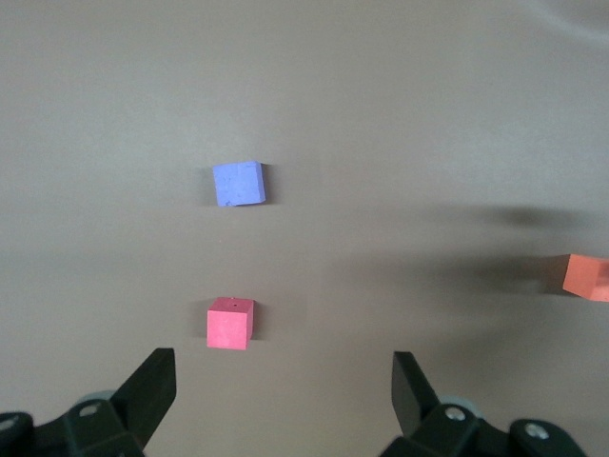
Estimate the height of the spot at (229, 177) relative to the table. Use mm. roughly 56 mm
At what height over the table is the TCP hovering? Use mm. roughly 427 mm
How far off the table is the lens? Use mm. roughly 581 mm
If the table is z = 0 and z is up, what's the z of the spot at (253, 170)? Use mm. roughly 55 mm
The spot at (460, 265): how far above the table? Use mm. roughly 0 mm
